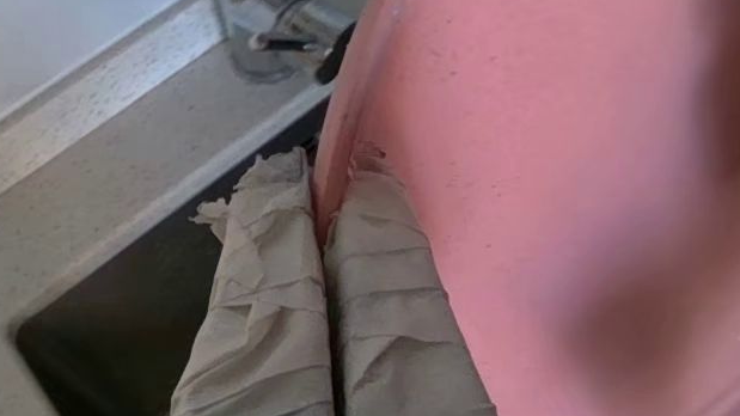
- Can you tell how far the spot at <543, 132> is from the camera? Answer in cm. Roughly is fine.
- 16 cm.
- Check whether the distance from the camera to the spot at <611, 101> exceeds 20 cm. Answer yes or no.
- No.
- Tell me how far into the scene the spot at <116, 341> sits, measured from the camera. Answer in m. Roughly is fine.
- 0.50 m.
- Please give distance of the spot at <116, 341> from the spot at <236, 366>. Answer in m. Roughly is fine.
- 0.45 m.
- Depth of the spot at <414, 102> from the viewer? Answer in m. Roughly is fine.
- 0.15 m.
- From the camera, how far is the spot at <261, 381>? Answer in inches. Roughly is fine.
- 3 in.
